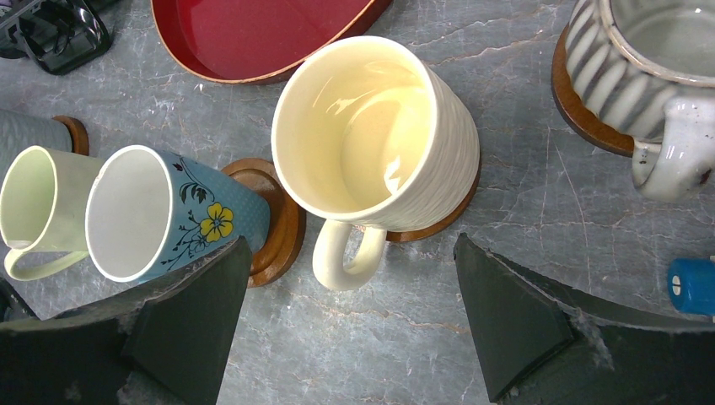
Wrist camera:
Is the gripper pointing at the blue mug at pixel (172,215) tightly enough, meaning within 2 inches? Answer: Nope.
What's the remaining forward stroke to the pale green mug at pixel (45,181)? Answer: 5.4 inches.
Sideways adjustment for the cream mug at pixel (376,141)? Answer: Right: 0.6 inches.
Please report the left/right offset of the pale green mug at pixel (45,181) from the gripper. Answer: Left: 10.8 inches.
How far is the blue mug at pixel (172,215) in front of your fingers, counting only the gripper's forward direction? Answer: 1.5 inches.
